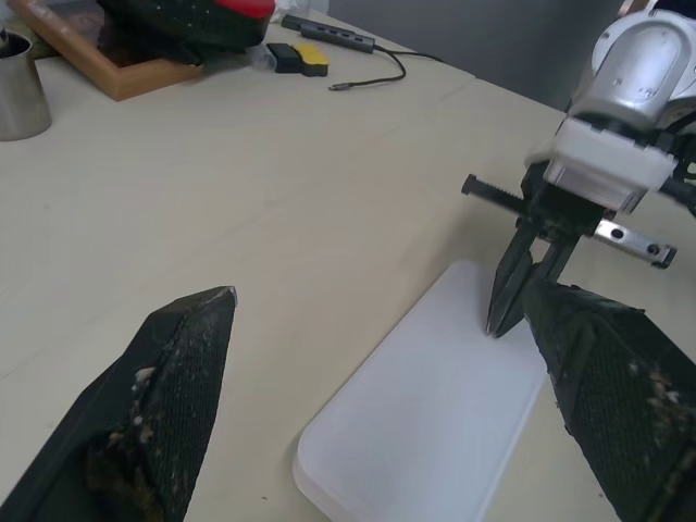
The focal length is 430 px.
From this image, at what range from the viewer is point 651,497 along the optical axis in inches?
2.43

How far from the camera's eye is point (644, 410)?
2.50 inches

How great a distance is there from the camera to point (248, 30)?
0.499 meters

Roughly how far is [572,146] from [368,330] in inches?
6.29

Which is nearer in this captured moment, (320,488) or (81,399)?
(81,399)

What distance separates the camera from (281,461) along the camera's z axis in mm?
218

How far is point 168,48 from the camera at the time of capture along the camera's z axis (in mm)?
456

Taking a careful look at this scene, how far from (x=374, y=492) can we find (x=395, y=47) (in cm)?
70.4

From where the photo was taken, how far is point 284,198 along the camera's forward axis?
0.374 metres

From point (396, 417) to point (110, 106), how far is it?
1.360 feet

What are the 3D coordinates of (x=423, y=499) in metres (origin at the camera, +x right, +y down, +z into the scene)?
(0.038, 0.119, 0.216)

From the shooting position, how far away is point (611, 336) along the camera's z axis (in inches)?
2.77

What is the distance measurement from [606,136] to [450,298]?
0.153 m

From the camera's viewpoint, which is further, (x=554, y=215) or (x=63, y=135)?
(x=63, y=135)

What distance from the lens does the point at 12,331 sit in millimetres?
247

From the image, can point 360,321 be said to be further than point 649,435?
Yes

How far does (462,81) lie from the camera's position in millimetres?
666

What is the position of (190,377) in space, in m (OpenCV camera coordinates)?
(-0.027, 0.019, 0.073)

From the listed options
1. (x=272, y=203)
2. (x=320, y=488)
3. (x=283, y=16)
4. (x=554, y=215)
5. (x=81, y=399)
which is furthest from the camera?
(x=283, y=16)

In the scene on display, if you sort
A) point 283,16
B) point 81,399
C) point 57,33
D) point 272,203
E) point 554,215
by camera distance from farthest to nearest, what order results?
1. point 283,16
2. point 57,33
3. point 272,203
4. point 554,215
5. point 81,399

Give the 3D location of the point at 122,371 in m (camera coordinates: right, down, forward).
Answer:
(-0.033, 0.016, 0.063)

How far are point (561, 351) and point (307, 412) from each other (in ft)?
0.588

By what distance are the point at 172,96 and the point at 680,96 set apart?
17.88 inches
